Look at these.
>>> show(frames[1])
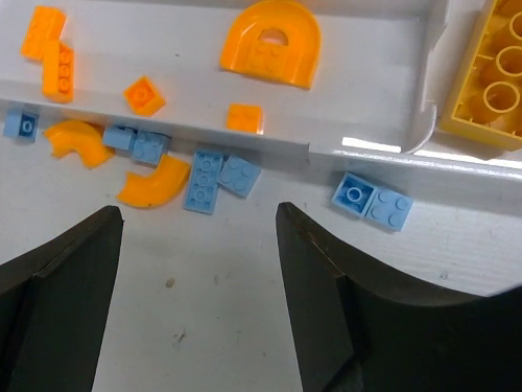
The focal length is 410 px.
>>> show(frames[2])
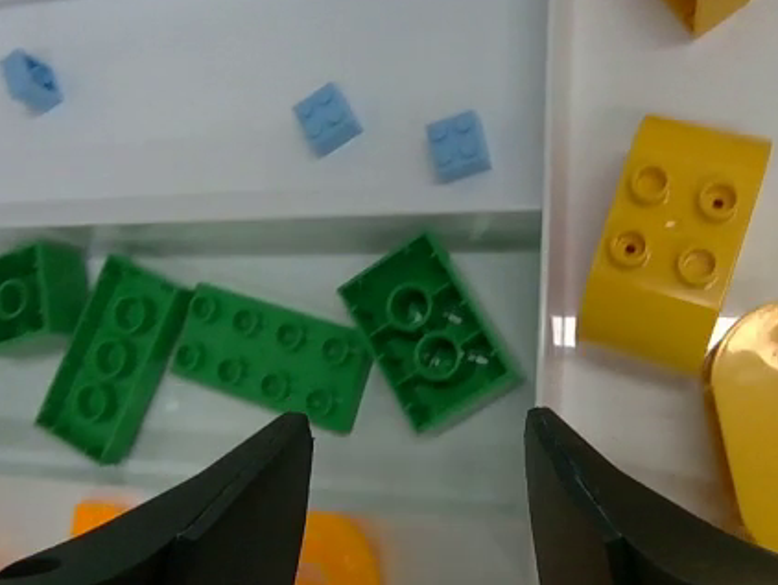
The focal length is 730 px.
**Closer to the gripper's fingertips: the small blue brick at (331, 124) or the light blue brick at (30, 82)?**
The small blue brick

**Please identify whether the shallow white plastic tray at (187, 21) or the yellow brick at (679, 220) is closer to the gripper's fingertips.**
The yellow brick

